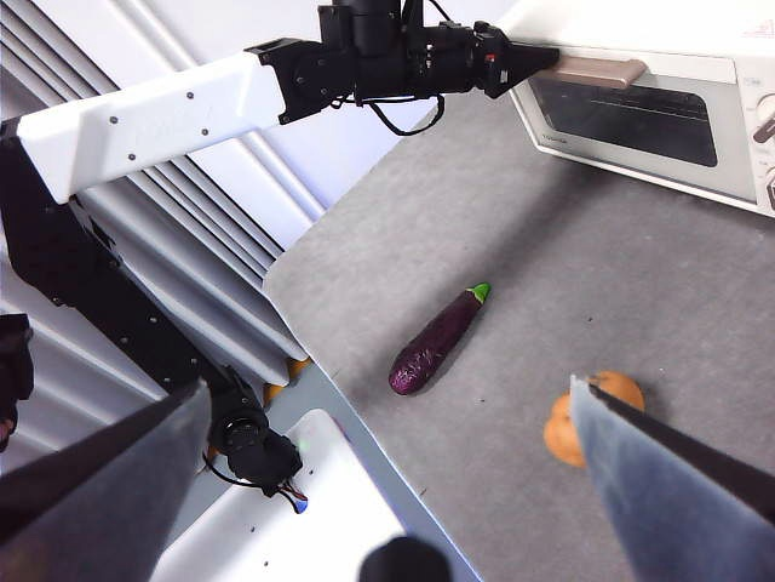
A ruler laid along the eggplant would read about 16.7 cm.
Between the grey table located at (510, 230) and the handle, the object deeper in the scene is the grey table.
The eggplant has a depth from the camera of 62.2 cm.
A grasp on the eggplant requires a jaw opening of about 4.1 cm.
